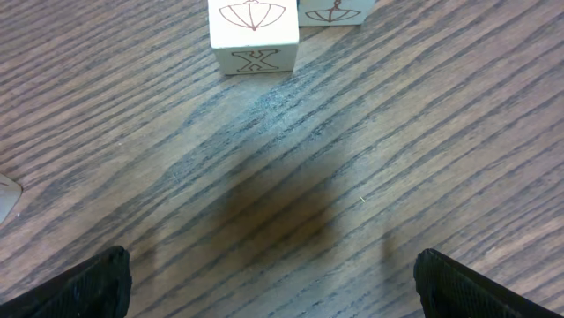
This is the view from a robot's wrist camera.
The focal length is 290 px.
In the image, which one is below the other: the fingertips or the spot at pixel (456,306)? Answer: the spot at pixel (456,306)
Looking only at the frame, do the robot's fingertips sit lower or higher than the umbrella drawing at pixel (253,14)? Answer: lower
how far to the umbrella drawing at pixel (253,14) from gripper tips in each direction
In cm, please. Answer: left by 0.9; up by 7.5; forward by 3.3
